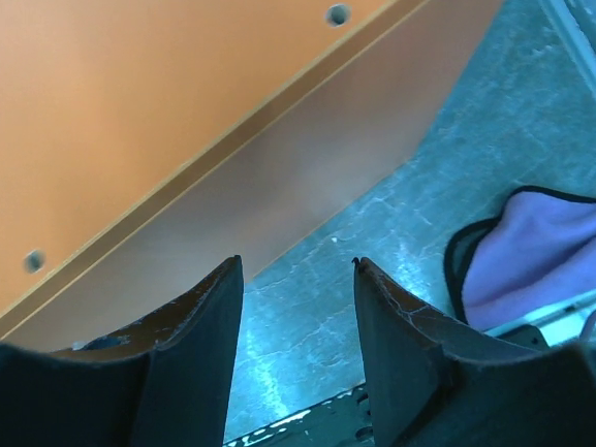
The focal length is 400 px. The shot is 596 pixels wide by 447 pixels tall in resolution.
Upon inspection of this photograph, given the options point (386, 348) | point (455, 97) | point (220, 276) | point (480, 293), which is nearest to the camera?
point (386, 348)

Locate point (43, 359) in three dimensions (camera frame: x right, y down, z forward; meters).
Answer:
(-0.025, 0.014, 0.040)

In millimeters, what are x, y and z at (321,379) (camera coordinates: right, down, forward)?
(26, 168, 433)

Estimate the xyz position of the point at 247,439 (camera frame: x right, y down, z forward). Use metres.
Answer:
(-0.056, 0.238, 0.442)

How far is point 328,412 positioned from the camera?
16.84 inches

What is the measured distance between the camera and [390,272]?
0.428 meters

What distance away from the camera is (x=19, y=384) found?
38 mm

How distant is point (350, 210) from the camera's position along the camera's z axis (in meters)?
0.438

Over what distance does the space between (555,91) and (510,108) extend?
0.047 metres

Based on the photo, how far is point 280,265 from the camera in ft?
1.464

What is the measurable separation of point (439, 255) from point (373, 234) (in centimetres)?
7.2

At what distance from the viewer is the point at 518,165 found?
0.414m

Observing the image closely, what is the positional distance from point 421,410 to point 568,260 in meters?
0.379

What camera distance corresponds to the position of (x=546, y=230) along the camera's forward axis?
0.384m

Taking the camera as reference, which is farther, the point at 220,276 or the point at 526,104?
the point at 526,104

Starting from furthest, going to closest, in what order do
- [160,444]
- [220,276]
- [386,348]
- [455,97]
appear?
[455,97]
[220,276]
[386,348]
[160,444]

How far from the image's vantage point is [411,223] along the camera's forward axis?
427mm

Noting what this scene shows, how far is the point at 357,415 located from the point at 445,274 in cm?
17.5

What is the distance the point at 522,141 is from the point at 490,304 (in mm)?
172

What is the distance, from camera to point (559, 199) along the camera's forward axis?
0.387 m

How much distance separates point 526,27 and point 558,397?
1.614 ft

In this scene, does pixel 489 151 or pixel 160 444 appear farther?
pixel 489 151

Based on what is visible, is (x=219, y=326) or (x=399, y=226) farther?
(x=399, y=226)
